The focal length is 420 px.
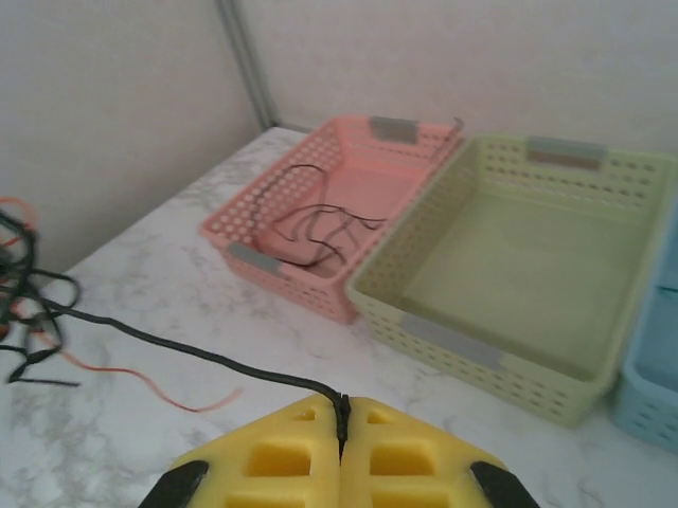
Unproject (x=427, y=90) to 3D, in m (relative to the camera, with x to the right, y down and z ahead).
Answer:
(0.127, -0.241, 0.601)

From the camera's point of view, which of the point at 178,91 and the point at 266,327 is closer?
the point at 266,327

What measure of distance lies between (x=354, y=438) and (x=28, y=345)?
2.024 feet

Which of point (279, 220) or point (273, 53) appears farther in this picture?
point (273, 53)

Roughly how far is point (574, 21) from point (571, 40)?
0.062 ft

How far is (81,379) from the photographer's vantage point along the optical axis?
0.48 metres

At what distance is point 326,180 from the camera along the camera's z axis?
2.111ft

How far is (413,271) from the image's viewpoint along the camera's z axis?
46.6cm

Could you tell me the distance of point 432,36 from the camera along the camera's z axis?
540mm

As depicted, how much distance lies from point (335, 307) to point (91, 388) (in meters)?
0.29

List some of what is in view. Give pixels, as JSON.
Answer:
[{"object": "black cable", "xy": [193, 350]}]

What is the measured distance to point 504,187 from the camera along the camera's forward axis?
1.733ft

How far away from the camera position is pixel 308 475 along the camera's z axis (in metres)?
0.06

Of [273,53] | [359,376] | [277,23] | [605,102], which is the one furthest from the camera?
[273,53]

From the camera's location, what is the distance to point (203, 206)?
2.253ft

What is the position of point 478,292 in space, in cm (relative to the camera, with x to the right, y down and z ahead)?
(14.5, 3.7, 43.5)

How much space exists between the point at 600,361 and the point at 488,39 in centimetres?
38.1

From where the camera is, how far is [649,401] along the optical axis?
0.26 m
